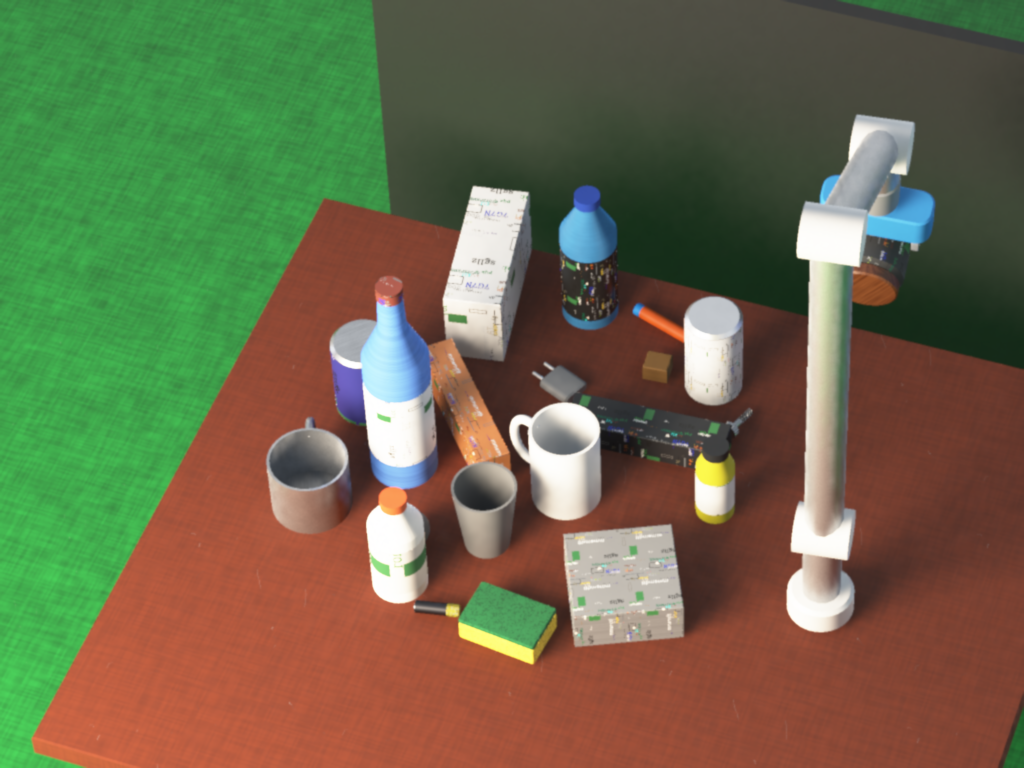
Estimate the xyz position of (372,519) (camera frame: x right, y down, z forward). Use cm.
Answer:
(-15.2, 14.7, 410.9)

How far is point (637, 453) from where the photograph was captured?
429.4 cm

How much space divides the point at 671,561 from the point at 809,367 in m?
0.404

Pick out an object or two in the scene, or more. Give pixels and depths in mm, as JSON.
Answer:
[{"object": "bottle", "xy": [398, 394], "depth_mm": 4156}, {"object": "mug", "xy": [309, 480], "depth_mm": 4289}]

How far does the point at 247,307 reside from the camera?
17.764 ft

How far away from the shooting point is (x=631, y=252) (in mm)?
4784

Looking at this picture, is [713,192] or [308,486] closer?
[308,486]

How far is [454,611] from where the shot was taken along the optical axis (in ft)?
13.615

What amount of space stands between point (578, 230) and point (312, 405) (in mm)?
370

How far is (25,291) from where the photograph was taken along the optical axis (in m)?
5.450

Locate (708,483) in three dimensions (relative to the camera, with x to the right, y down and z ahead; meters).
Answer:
(0.218, 0.110, 4.180)

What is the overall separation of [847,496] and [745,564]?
0.495 feet

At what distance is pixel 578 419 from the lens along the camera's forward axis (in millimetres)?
4222

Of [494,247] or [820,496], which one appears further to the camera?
[494,247]

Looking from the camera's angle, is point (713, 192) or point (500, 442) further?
point (713, 192)

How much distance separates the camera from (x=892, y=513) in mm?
4233

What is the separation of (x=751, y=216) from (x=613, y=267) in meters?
0.343

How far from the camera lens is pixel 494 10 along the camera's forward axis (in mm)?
4543
